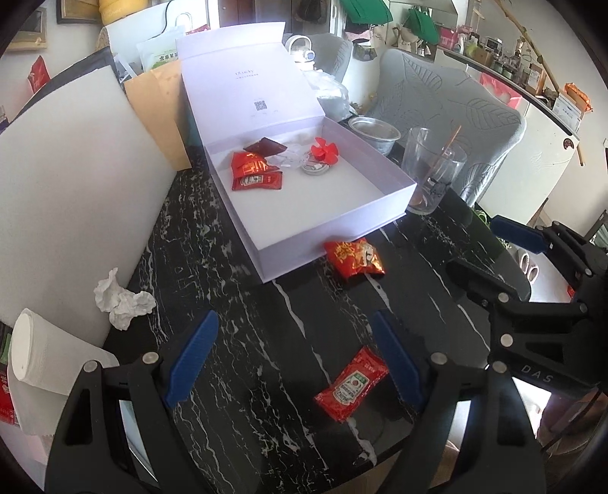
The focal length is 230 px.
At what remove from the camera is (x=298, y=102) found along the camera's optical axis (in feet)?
1.206

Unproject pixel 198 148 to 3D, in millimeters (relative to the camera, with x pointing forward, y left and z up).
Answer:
(423, 201, 197)

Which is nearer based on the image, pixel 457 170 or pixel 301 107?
pixel 457 170

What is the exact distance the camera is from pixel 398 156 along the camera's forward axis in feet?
1.365

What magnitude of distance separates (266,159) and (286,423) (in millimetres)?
368

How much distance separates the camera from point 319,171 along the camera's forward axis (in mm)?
352

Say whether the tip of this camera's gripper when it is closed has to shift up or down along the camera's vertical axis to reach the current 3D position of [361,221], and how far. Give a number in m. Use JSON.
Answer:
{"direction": "up", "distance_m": 0.062}

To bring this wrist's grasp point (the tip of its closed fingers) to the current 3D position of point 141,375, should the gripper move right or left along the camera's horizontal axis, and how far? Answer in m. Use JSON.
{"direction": "left", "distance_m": 0.053}

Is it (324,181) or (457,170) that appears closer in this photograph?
(457,170)

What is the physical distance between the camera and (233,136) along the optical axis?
0.334m

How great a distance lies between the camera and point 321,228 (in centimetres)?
23.2

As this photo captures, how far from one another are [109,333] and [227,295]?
0.554 feet

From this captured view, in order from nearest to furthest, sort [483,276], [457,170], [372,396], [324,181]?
[483,276] → [372,396] → [457,170] → [324,181]

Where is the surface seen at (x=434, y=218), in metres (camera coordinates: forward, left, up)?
(0.316, -0.216, 0.040)

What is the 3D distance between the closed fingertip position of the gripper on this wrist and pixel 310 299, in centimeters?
11.6

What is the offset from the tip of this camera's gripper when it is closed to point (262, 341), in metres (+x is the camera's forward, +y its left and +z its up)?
(0.085, 0.033, -0.061)

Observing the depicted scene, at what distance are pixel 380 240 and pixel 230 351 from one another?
0.223 meters

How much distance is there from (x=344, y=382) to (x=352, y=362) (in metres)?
0.022

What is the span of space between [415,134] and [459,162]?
0.248 feet

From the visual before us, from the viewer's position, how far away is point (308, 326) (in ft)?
0.739

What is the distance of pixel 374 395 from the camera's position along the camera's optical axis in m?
0.181

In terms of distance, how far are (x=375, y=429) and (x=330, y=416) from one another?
0.158 feet

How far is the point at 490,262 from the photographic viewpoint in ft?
0.883

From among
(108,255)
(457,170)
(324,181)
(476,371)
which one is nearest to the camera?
(476,371)

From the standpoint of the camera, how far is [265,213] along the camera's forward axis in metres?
0.311

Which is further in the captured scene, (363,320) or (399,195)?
(399,195)

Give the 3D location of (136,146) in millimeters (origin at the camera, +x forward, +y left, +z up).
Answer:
(267, 239, 147)
